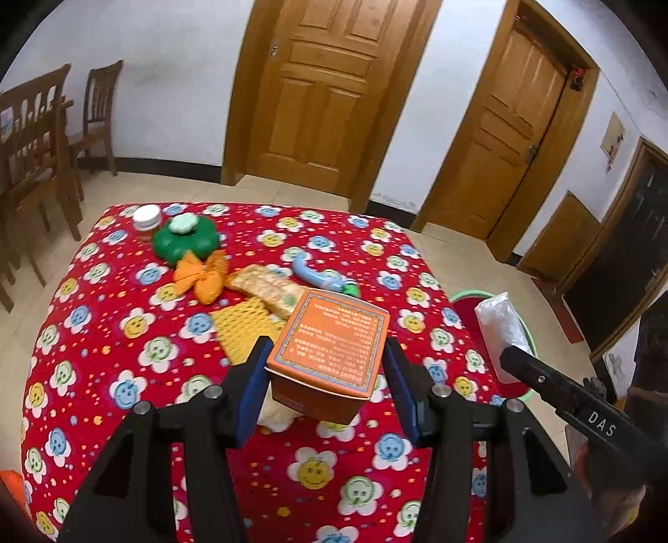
By how much does the camera's distance to the blue tube seen at <320, 280> exceed its distance to the orange printed box seen at <330, 334>? Tell me briefly.
Answer: Something like 19.4 centimetres.
Kindly provide the distance between the orange printed box seen at <330, 334> and the red flowered tablecloth seen at <125, 376>. Tell me briefly.
Answer: Around 20.9 centimetres, point to point.
How far from the orange bow-like wrapper seen at <205, 278> is the snack packet seen at <267, 288>? Answer in a sentence.
Answer: I'd say 7.0 centimetres.
Determine whether the white-lidded jar seen at <147, 217> is positioned farther from the camera than the red flowered tablecloth seen at <125, 376>. Yes or no?
Answer: Yes.
Could you check if the orange bow-like wrapper seen at <205, 278> is closer to the camera than 11 centimetres? Yes or no?
Answer: No.
